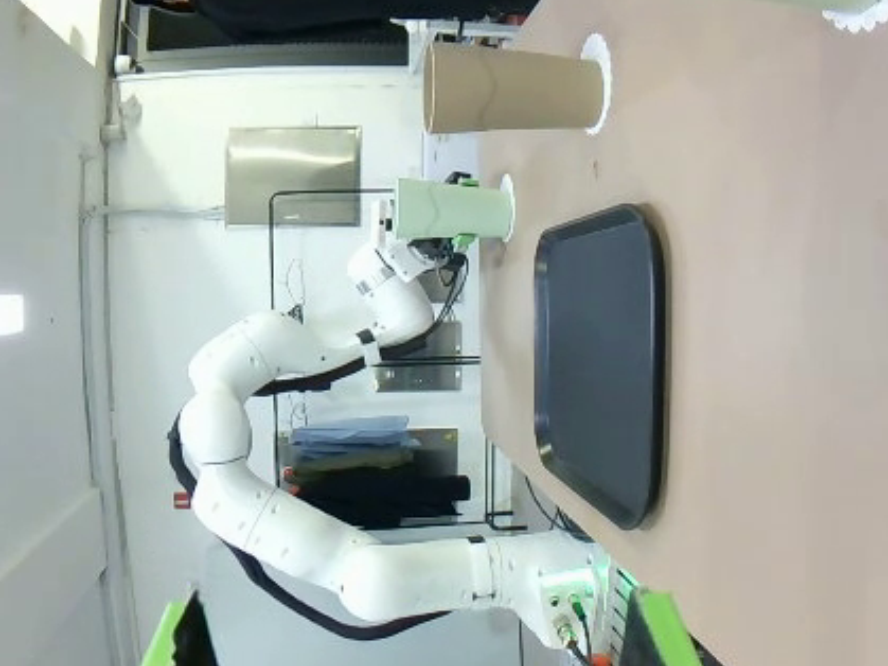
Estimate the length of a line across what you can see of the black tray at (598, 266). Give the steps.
True span ≈ 26.3 cm
Edges: (599, 213), (599, 510)
Span in pixels = 510 - 213 = 297 px
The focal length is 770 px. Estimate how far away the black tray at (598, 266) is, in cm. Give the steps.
Distance = focal length × true span / span in pixels = 770 × 26.3 / 297 = 68.2 cm
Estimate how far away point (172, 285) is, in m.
4.320
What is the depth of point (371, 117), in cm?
436.7
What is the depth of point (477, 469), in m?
4.391
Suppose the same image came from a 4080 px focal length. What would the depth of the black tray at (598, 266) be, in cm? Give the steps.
Distance = focal length × true span / span in pixels = 4080 × 26.3 / 297 = 361.3 cm
